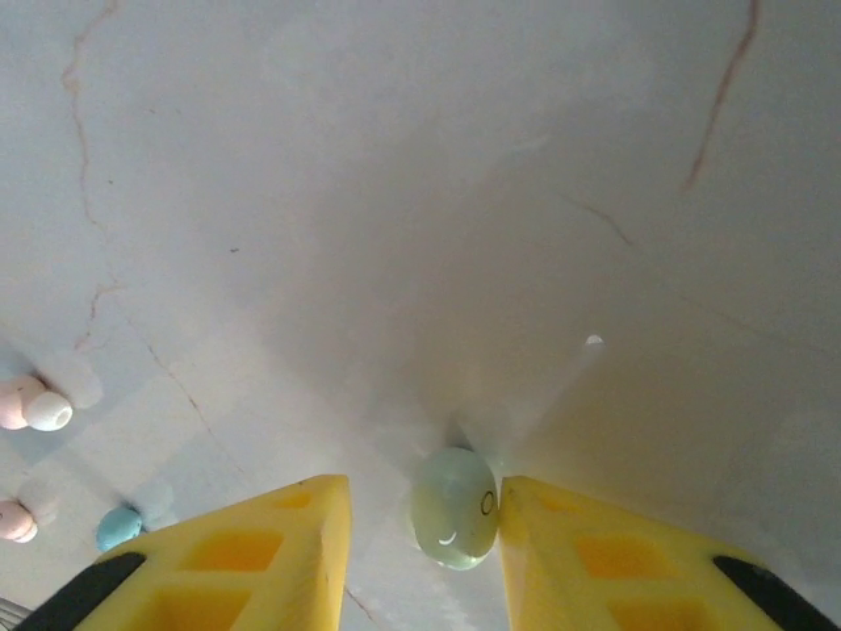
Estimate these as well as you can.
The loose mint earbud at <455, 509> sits 0.8 centimetres from the gripper's fingertips.
